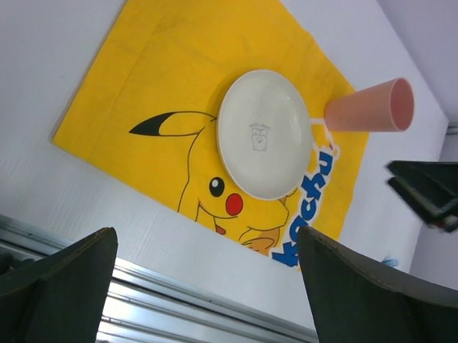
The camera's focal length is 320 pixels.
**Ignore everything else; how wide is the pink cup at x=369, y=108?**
7.2 centimetres

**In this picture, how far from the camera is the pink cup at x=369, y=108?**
51.6 centimetres

